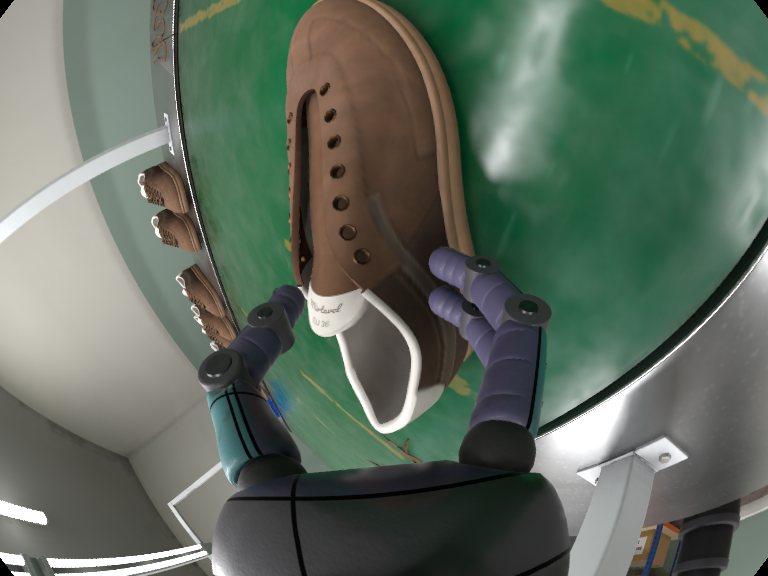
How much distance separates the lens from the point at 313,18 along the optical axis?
0.292 ft

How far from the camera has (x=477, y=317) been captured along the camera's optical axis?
0.081 meters

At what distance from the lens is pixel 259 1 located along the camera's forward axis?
0.137 m

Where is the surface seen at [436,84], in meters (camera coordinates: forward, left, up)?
(0.104, -0.024, 0.092)

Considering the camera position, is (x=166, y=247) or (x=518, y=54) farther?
(x=166, y=247)

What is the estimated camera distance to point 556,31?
0.067 m

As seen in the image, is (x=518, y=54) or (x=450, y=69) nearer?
(x=518, y=54)

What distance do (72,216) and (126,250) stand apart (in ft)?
1.609

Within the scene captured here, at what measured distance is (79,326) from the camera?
1164 millimetres

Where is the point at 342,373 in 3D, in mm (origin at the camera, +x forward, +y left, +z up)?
(400, 61, -126)

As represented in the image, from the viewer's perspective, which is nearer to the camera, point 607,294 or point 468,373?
point 607,294

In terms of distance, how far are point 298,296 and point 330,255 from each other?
0.111ft

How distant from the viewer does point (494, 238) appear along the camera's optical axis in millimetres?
145

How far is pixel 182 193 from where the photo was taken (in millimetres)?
472

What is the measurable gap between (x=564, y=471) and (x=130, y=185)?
212.1 cm

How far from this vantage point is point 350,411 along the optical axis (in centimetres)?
48.6

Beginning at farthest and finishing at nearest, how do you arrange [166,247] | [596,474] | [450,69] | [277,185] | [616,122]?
[166,247] → [277,185] → [596,474] → [450,69] → [616,122]

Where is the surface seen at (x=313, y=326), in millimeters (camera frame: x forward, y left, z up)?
(126, 32, -18)

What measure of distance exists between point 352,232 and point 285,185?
6.90 inches

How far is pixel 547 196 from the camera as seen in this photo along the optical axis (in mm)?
114

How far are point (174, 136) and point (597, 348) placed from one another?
70.9cm

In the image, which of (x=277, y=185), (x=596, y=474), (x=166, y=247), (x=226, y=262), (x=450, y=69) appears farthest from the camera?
(x=166, y=247)

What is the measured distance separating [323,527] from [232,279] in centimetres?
63.9
